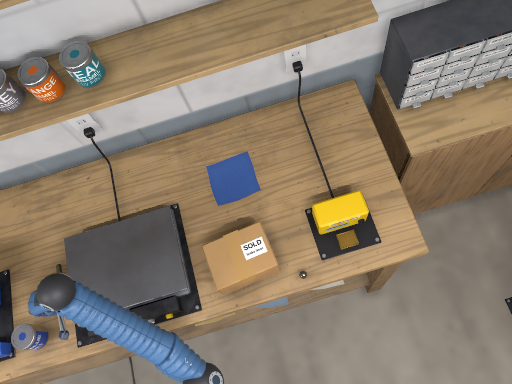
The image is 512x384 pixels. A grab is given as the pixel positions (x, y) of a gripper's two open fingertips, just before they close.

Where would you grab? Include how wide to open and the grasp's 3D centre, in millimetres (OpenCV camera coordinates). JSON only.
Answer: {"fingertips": [[65, 73], [96, 51]], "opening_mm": 90, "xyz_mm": [-419, -310, 1082]}

